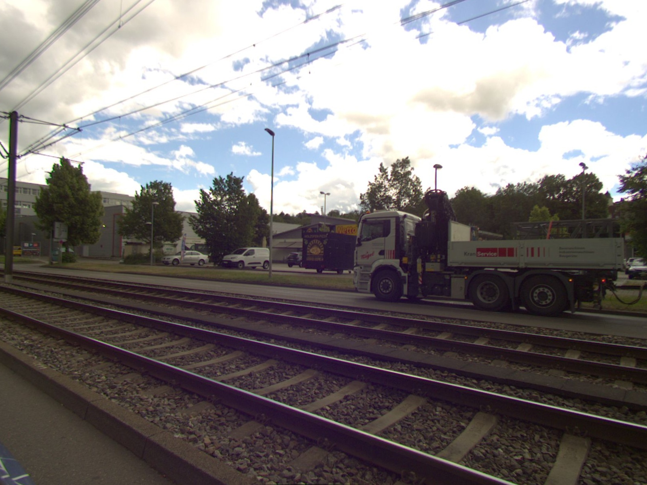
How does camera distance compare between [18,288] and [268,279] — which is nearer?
[18,288]

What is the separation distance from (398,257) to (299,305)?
415 centimetres

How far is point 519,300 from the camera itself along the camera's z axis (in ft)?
36.8

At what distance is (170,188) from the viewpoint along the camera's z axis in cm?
4460

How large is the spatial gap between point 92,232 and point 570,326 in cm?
4893

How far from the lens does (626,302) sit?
1097 centimetres

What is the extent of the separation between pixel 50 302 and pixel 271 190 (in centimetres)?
1362

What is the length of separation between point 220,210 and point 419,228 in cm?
2290

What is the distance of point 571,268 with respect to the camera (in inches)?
405

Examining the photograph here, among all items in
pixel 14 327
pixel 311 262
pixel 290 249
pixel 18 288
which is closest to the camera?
pixel 14 327

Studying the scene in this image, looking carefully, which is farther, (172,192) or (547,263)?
(172,192)

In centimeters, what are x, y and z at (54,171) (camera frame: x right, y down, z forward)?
(-3071, -792, 4478)

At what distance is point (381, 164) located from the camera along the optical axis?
26185 mm

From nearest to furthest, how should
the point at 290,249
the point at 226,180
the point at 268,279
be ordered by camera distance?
1. the point at 268,279
2. the point at 226,180
3. the point at 290,249

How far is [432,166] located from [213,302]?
14447mm

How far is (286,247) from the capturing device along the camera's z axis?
197 ft

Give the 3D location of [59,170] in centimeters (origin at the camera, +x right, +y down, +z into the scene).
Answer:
(-3028, -802, 4506)

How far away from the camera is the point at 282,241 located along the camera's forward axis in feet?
205

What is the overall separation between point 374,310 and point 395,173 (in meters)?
15.2

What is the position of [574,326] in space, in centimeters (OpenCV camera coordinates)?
(541, 176, 894)

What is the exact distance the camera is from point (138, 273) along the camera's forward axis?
30295 mm

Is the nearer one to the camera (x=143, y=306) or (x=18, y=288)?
(x=143, y=306)

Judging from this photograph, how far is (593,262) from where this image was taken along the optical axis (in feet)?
33.0
